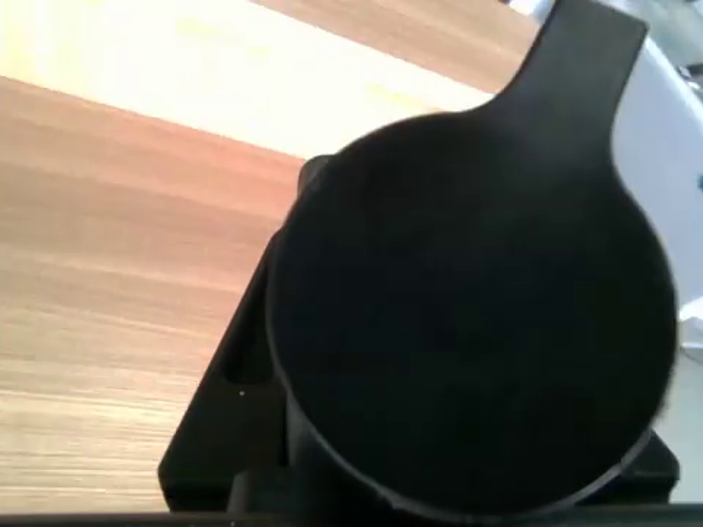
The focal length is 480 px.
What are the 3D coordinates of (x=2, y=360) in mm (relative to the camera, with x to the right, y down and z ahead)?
(-264, 74, 348)

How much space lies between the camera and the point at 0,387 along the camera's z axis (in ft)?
1.115

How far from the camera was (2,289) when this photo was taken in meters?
0.373

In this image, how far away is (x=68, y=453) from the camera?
34.0 centimetres

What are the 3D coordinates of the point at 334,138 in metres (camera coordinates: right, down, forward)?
(-0.020, -0.148, 0.561)

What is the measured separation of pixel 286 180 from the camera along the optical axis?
57.5cm

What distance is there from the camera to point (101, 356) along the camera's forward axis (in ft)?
1.256

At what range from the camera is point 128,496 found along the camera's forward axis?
34.4cm

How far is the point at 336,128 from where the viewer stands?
0.548 meters

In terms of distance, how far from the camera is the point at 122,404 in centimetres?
37.2

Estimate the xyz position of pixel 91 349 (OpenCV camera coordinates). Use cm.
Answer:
(-21.3, 7.0, 38.2)

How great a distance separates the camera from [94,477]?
0.340 meters
